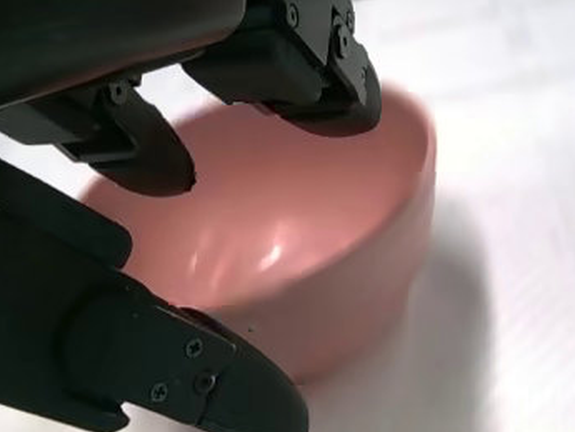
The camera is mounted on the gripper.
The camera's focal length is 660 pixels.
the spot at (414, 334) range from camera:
21.1 cm
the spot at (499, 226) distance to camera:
24.0 cm
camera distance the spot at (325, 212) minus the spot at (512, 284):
4.2 cm
